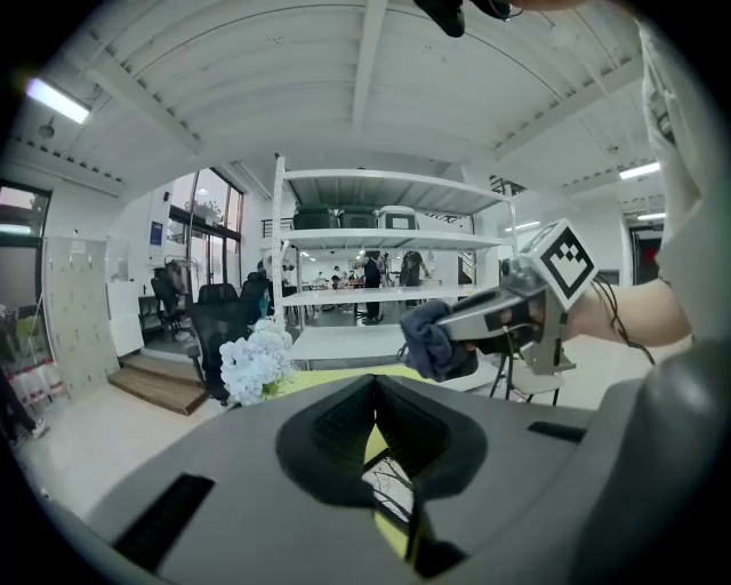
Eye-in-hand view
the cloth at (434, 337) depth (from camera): 19.1 centimetres
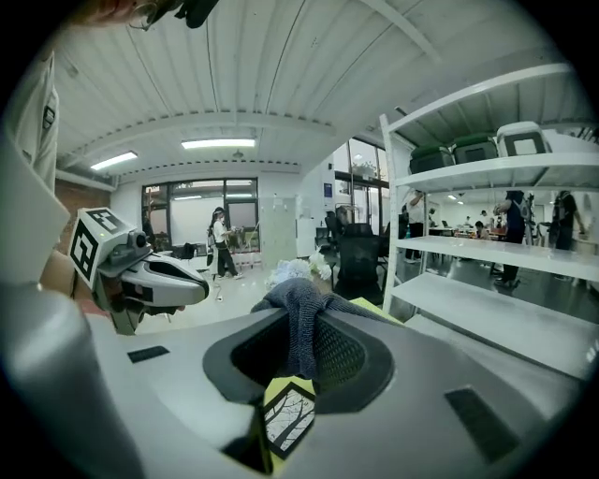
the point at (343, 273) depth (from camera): 169.2 centimetres
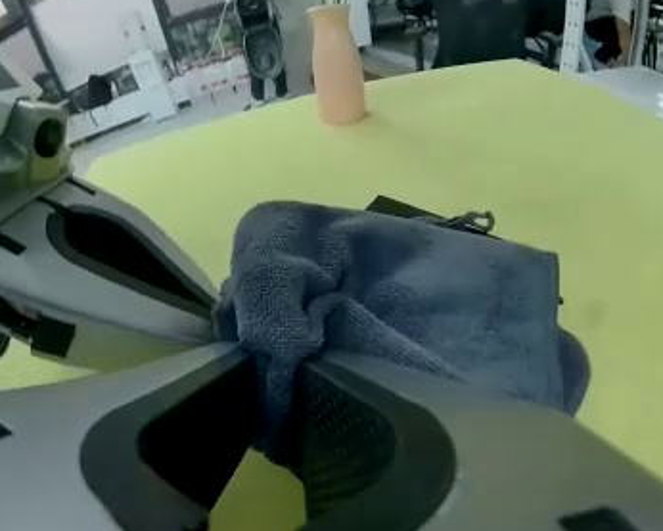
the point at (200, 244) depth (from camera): 21.0 centimetres
